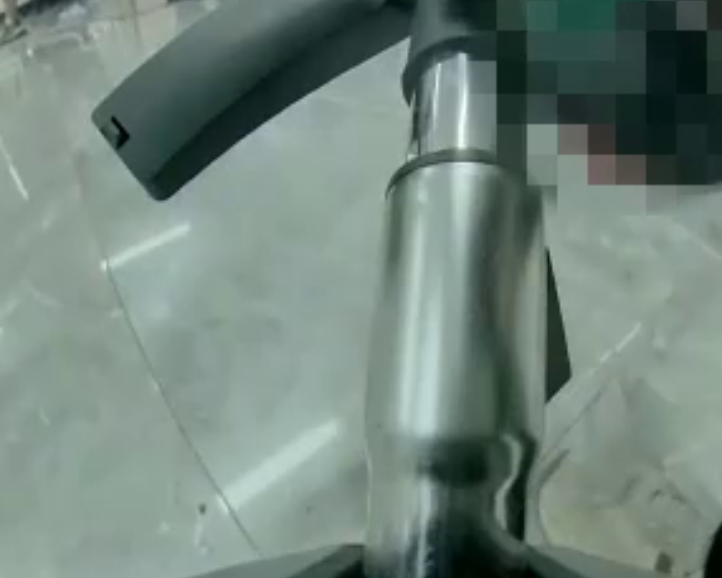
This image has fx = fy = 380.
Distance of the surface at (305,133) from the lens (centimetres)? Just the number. 69.7
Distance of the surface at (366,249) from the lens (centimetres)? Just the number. 48.3
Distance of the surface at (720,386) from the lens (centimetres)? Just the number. 35.2
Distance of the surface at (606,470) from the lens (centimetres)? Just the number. 28.9
